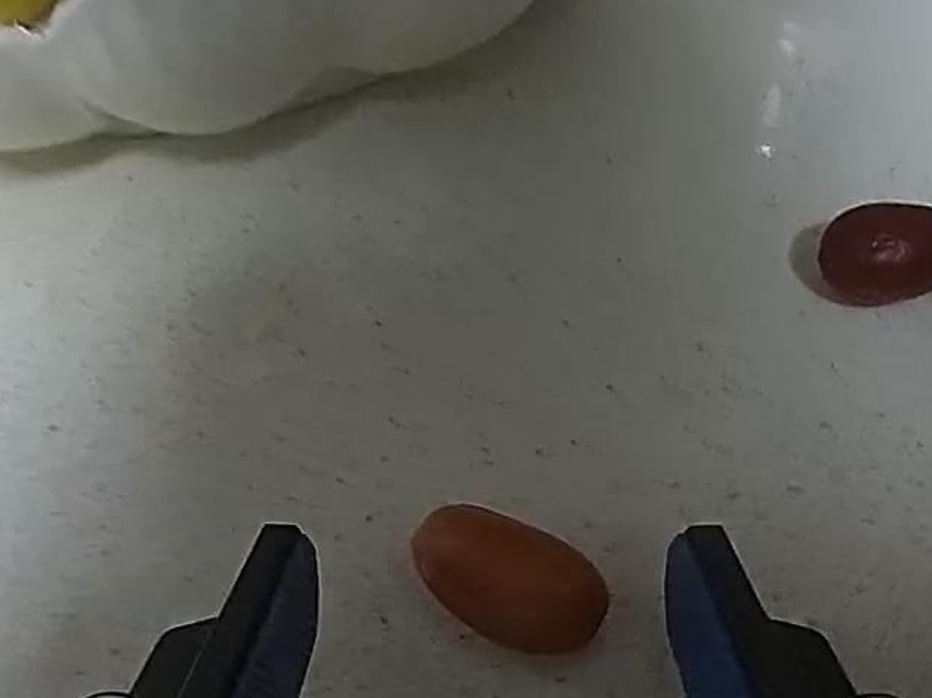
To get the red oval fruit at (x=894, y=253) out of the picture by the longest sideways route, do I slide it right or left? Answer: left
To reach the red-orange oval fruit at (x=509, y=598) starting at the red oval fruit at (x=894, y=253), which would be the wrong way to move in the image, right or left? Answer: right
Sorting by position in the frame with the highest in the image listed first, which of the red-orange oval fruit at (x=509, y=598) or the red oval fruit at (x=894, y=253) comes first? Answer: the red oval fruit
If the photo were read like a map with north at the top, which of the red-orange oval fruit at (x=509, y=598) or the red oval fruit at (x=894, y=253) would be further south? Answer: the red-orange oval fruit
